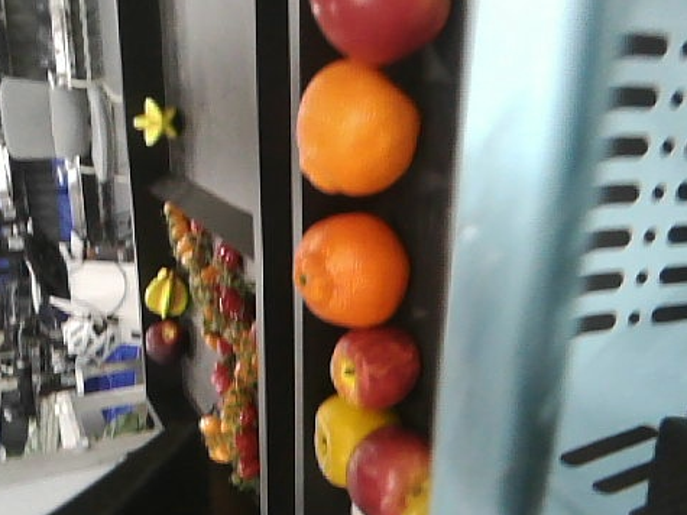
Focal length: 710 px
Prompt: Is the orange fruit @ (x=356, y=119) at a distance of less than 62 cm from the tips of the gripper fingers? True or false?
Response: True

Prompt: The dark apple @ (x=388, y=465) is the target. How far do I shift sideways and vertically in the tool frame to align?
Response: Left 2.7 cm, down 24.9 cm

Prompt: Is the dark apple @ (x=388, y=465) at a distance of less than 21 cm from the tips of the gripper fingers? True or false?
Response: False

